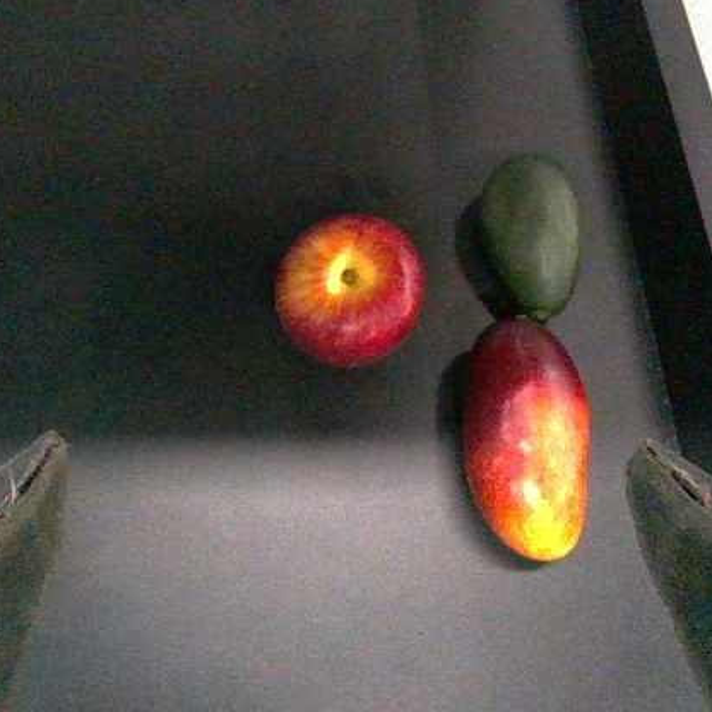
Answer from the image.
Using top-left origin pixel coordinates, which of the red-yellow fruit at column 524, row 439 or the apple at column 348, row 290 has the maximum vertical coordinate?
the red-yellow fruit
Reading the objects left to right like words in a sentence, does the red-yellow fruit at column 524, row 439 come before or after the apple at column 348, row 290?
after
